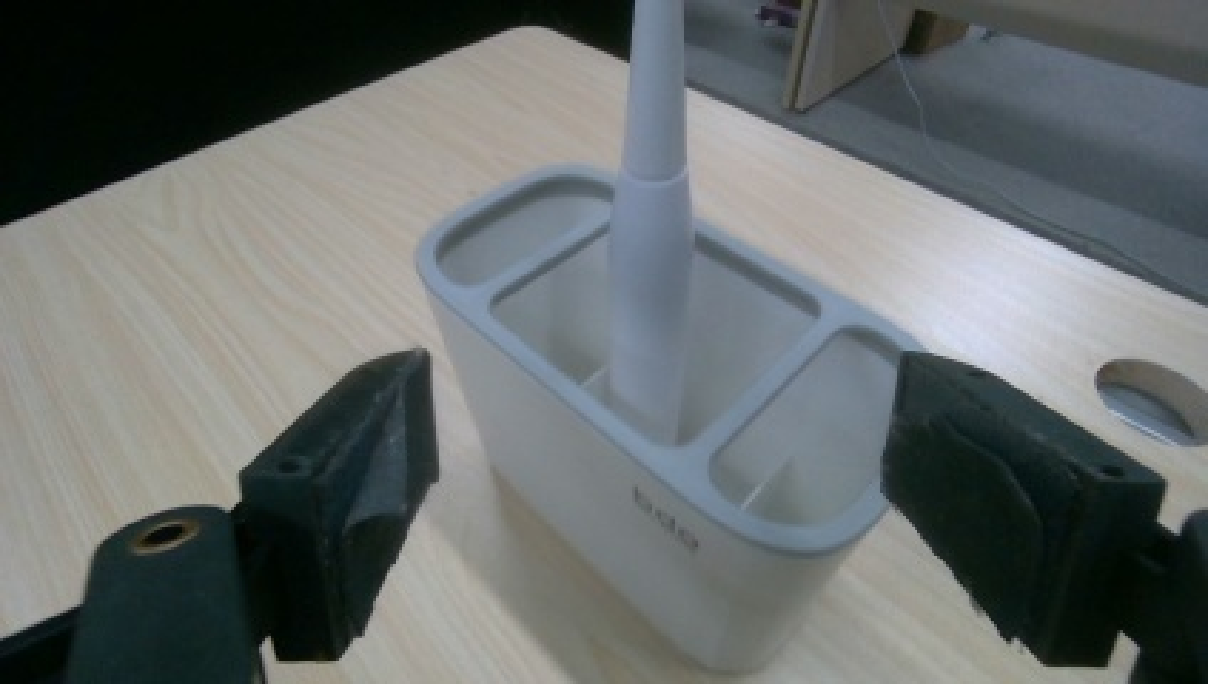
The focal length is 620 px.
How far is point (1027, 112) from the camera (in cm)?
150.1
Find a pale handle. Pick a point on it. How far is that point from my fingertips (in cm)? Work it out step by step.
Where the fingertips would meet: pixel (652, 377), depth ~ 11.2 cm
Pale handle: pixel (653, 226), depth ~ 15.2 cm
Ahead = object depth - fingertip depth = 15.2 - 11.2 = 4.0 cm
Right of the fingertips ~ 0.4 cm
Down from the fingertips ~ -3.5 cm
Distance = sqrt(ahead**2 + right**2 + down**2) = sqrt(4.0**2 + 0.4**2 + (-3.5)**2) = 5.3 cm
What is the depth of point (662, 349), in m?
0.180
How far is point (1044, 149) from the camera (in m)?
1.404
